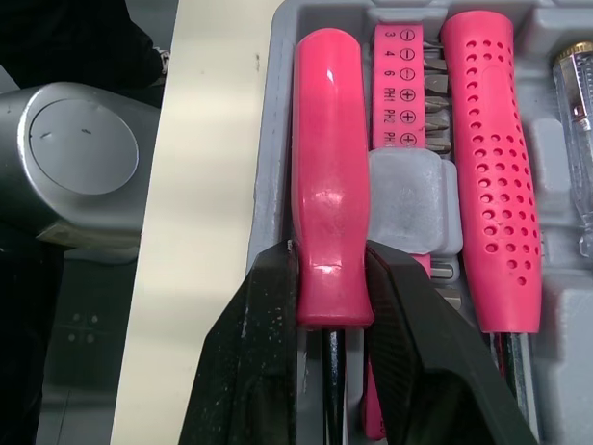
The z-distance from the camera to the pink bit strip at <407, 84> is 0.117 metres.
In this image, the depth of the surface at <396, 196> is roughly 0.106 metres.
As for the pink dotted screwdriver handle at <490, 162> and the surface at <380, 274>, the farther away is the pink dotted screwdriver handle at <490, 162>.
